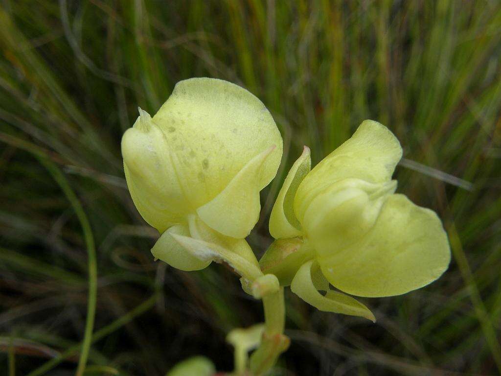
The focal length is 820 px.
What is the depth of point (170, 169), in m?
0.078
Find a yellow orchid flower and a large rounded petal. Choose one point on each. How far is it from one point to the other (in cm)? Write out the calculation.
Yellow orchid flower: at (352, 227), depth ≈ 7.5 cm
Large rounded petal: at (392, 252), depth ≈ 7.5 cm
Difference in the image plane ≈ 0.4 cm
Depth difference = 7.5 - 7.5 = 0.0 cm
Total distance = √(difference in the image plane² + depth difference²) = √(0.4² + 0.0²) = 0.4 cm
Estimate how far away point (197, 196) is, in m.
0.080
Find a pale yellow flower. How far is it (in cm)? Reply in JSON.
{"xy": [201, 167], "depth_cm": 7.9}
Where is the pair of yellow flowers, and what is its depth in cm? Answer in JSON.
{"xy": [307, 213], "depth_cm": 7.7}
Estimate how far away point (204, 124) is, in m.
0.081
